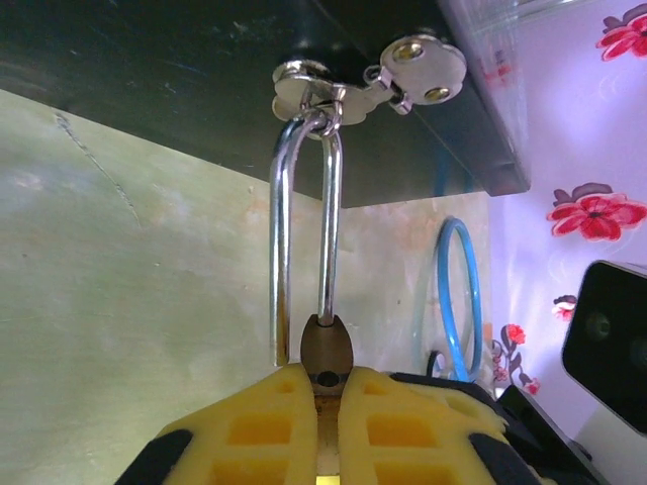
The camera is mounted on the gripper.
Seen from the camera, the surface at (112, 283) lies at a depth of 10 cm.
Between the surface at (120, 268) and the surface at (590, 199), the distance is 65 cm.
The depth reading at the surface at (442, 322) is 34 cm.
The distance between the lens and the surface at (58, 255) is 9 cm.
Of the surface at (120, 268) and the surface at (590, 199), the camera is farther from the surface at (590, 199).
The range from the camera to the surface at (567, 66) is 62 cm.
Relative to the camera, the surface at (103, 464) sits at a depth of 9 cm.
